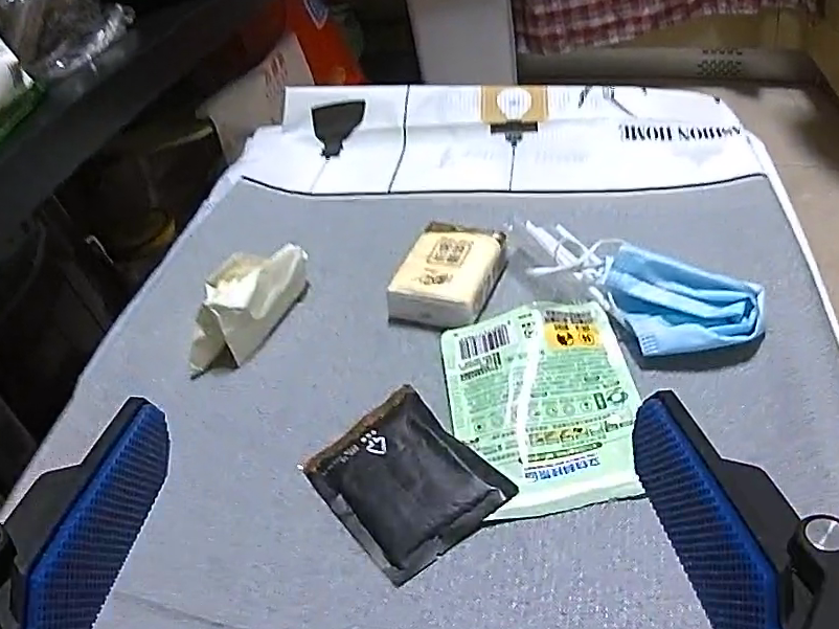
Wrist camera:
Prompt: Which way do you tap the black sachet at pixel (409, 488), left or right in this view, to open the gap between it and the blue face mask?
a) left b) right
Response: a)

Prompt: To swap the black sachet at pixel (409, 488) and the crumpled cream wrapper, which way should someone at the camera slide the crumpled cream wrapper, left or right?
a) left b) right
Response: b)

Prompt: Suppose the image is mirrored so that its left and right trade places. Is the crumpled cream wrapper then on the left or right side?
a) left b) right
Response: b)

